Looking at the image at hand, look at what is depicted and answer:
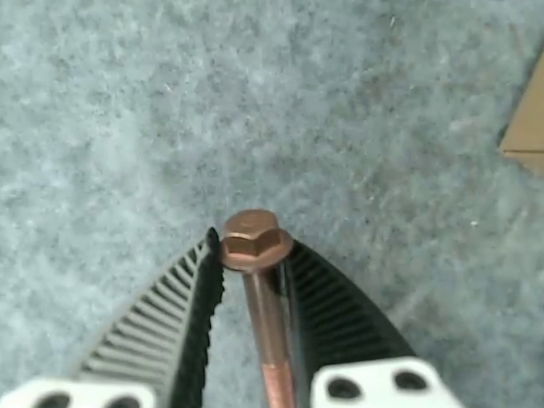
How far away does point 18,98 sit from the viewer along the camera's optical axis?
5.01 inches

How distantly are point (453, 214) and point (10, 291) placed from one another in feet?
0.48

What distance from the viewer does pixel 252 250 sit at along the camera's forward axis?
0.348 ft

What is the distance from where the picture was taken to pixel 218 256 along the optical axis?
113mm

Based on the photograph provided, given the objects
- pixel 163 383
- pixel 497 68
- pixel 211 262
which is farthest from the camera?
pixel 497 68

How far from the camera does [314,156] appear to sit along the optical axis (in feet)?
0.43

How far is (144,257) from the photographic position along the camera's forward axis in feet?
0.44

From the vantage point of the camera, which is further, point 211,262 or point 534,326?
point 534,326

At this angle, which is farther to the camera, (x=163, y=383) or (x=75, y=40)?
(x=75, y=40)

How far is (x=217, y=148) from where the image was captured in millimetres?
131

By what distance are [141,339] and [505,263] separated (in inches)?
4.61

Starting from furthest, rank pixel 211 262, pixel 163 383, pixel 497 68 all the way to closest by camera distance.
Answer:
1. pixel 497 68
2. pixel 211 262
3. pixel 163 383

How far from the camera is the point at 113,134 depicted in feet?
0.42

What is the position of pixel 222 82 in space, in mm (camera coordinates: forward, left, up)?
(128, 15, 38)

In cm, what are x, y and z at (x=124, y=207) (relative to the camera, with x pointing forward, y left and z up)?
(13.2, 4.7, -0.1)

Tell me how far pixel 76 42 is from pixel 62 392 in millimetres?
101

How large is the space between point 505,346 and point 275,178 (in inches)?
3.83

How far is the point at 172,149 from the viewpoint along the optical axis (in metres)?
0.13

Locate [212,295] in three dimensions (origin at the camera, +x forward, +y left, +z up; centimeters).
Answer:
(10.4, 1.5, -2.3)

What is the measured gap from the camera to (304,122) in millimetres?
131

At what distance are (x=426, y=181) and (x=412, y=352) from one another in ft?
0.23

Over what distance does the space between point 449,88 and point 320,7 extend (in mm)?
48

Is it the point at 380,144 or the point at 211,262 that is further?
the point at 380,144
